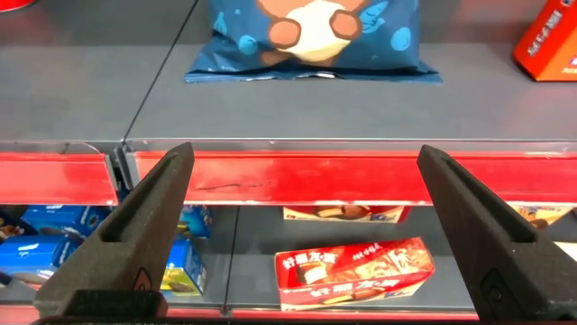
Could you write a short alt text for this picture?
A dark two-jaw gripper faces store shelves holding packaged snacks.
Estimate how far from the lens the blue bear chip bag @ (310, 36) is. In centimetres, please.
Approximately 21.8 centimeters.
How much more depth does the spot at pixel (315, 94) have than the spot at pixel (354, 153)? In centimetres, please.
Approximately 3.8 centimeters.
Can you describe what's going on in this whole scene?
Two dark gripper fingers reach toward grey shelves with a shiny red strip along the front edge. A blue bag with a cartoon animal sits on the upper shelf, with part of a red-orange package off to the right. The lower shelf holds red boxes and some blue packages.
From where the camera stands, is the spot at pixel (482, 158) or the spot at pixel (151, 198) closer?
The spot at pixel (151, 198).
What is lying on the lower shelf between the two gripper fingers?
a red box with food pictures
